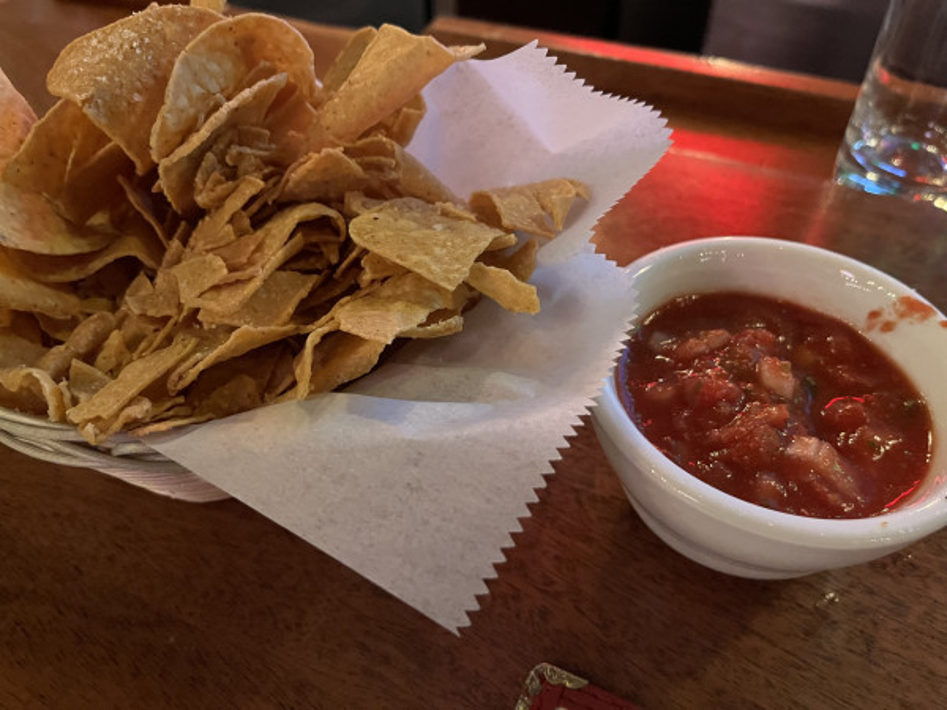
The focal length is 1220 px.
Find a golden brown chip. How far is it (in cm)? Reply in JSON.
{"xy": [228, 73], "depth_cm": 42.6}
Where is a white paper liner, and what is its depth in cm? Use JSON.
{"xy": [461, 390], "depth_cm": 41.0}
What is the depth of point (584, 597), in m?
0.43
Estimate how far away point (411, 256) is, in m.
0.40
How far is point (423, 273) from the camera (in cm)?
39.6
